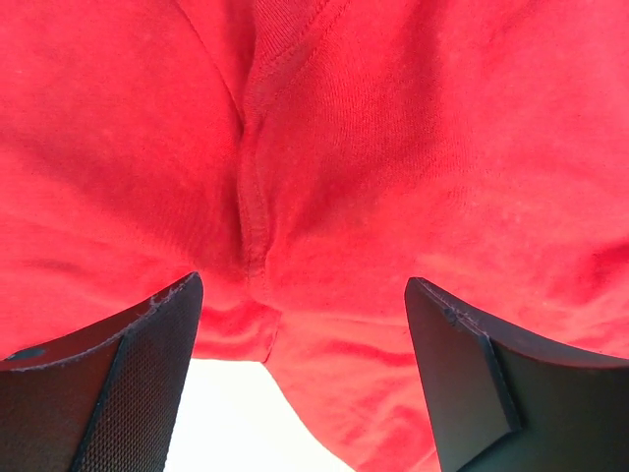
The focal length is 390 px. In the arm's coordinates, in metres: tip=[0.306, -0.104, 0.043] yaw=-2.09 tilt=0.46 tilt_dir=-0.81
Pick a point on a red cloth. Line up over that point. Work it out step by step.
Red cloth: at (309, 152)
Where the gripper would land: (298, 250)
Offset right in the image ≈ 0.006 m
Offset up in the image ≈ 0.045 m
Image right, in the arm's axes = (cos(yaw), sin(yaw)) = (cos(-2.09), sin(-2.09)) = (-0.496, -0.868)
Image up, in the arm's axes = (-sin(yaw), cos(yaw)) = (0.868, -0.496)
Move = offset right × image right + offset up × image up = 0.006 × (-0.496, -0.868) + 0.045 × (0.868, -0.496) = (0.036, -0.028) m
Goal = tip + move = (0.306, -0.104) + (0.036, -0.028) = (0.342, -0.132) m
Distance to move = √(0.036² + (-0.028)²) = 0.046 m
Lined up before moving (within 0.02 m)? 0.046 ≥ 0.02, so no
